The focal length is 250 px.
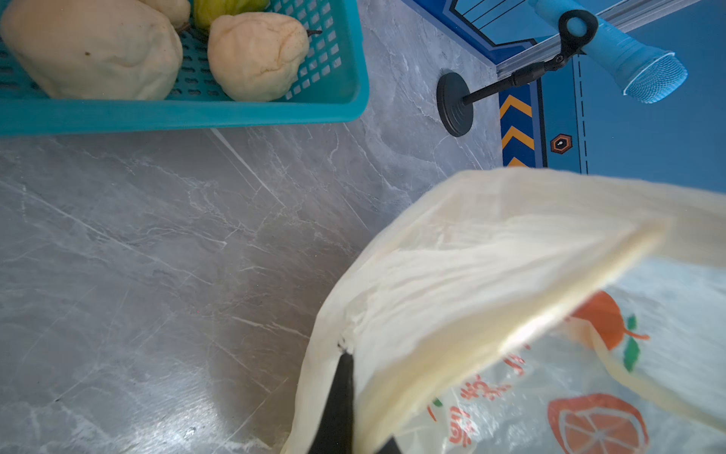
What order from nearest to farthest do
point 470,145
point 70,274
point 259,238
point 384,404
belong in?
point 384,404 < point 70,274 < point 259,238 < point 470,145

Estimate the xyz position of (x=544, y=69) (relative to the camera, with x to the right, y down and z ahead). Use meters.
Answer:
(0.299, -0.227, 0.401)

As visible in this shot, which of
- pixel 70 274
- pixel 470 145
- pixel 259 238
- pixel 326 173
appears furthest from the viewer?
pixel 470 145

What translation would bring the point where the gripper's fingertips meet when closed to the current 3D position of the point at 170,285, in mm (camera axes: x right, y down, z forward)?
(-157, -1, 120)

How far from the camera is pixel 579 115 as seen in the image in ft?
2.063

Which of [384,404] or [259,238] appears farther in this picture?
[259,238]

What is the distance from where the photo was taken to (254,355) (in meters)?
0.255

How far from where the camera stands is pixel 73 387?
0.178 metres

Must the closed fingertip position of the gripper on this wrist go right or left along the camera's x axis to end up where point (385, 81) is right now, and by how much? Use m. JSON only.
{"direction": "right", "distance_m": 0.046}

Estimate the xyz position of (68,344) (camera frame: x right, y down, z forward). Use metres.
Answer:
(-0.201, 0.079, 0.177)

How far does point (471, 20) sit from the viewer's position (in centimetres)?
54.1

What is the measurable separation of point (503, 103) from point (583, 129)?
0.709ft

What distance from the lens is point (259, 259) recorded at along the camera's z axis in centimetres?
26.3

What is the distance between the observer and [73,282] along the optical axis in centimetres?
18.0

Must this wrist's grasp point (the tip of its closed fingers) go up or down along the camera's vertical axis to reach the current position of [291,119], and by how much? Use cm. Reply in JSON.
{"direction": "up", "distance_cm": 11.8}

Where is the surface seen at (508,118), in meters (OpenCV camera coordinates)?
(0.452, -0.288, 0.750)

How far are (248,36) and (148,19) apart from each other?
0.065 meters

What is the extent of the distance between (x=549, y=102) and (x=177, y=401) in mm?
920

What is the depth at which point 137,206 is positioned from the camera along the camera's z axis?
203mm

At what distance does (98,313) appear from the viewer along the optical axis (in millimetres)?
187

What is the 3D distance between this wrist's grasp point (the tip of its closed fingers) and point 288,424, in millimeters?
245

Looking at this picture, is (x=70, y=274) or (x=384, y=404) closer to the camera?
(x=384, y=404)

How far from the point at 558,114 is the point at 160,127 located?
0.850m

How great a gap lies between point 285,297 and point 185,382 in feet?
0.346

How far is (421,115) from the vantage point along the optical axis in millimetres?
452

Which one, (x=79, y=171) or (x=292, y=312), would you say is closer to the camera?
(x=79, y=171)

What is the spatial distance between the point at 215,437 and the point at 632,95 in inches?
23.49
